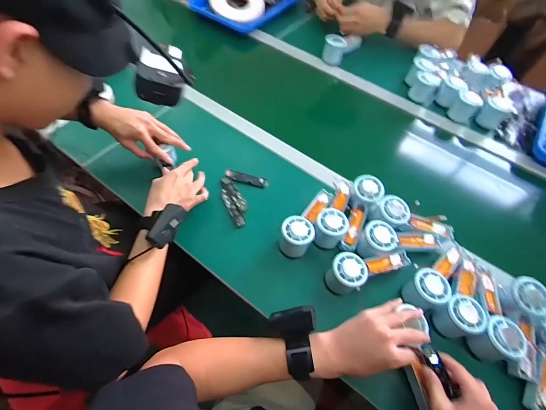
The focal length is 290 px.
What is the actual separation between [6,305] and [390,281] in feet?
1.641

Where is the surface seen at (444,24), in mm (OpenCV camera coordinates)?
(545, -573, 918)

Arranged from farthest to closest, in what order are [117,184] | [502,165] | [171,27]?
1. [171,27]
2. [502,165]
3. [117,184]

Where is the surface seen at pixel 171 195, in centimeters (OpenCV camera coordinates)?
(-17.8, -1.6, 50.4)

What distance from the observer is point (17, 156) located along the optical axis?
0.323 metres

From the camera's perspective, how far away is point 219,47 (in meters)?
1.138

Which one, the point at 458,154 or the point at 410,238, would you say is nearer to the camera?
the point at 410,238

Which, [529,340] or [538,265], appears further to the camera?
[538,265]

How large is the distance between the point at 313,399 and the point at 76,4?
74.9cm

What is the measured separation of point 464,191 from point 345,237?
0.686 meters

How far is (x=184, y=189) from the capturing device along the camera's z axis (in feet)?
1.743

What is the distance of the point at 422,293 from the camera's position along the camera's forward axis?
466 millimetres

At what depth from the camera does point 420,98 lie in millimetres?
797

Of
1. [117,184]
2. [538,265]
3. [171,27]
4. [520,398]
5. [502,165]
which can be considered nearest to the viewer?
[520,398]

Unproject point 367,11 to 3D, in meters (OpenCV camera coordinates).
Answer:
(0.284, -0.581, 0.865)

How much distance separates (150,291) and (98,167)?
0.343 m

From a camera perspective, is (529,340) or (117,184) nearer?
(529,340)

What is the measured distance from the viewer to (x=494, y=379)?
0.457m

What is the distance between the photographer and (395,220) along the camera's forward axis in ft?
1.743

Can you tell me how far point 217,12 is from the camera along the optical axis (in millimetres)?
936

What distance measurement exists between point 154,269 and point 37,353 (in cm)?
19.6

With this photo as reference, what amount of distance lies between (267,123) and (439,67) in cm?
62.6

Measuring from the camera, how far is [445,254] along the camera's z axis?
0.542 metres
